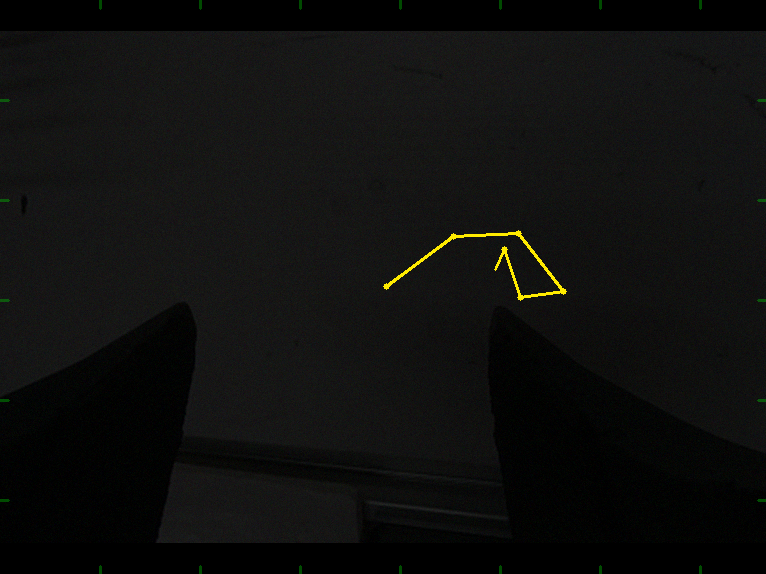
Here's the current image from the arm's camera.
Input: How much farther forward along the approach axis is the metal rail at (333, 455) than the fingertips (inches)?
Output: Along the tool axis, the metal rail at (333, 455) sits beyond the tool tip by 1.2 inches.
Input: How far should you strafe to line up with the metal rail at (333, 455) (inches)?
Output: Relative to the jaws, the side-to-side position of the metal rail at (333, 455) is 0.3 inches to the left.
